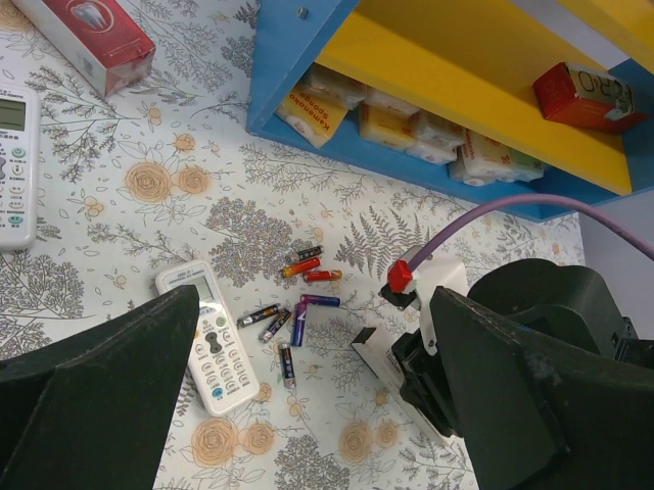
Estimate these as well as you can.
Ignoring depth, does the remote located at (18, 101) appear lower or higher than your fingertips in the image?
higher

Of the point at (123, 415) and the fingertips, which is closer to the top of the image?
the fingertips

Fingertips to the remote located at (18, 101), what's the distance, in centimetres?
31.3 centimetres

